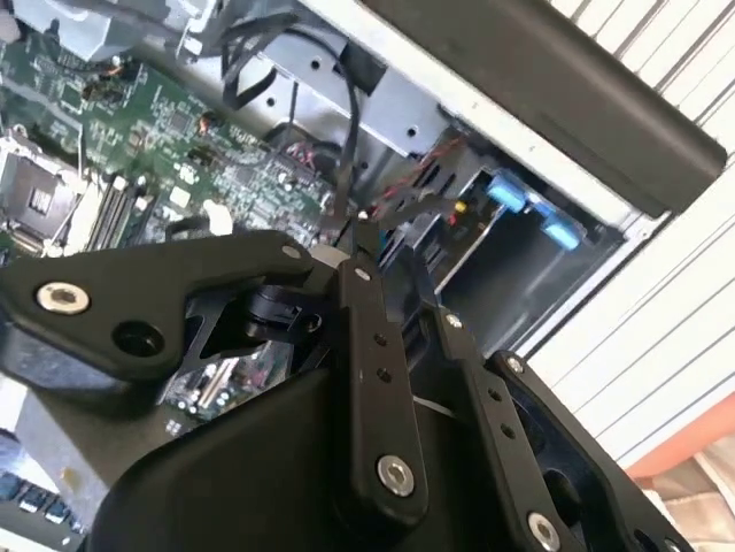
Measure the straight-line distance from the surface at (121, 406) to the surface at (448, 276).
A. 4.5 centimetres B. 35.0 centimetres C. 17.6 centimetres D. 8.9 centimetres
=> C
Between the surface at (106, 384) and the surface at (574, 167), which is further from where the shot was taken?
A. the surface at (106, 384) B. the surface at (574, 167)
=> B
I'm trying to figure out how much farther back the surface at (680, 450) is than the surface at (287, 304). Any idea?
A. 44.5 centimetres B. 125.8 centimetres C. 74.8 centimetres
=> A
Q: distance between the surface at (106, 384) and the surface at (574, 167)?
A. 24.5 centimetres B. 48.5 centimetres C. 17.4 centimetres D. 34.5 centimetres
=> C
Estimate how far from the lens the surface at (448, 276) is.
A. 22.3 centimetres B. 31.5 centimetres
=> A
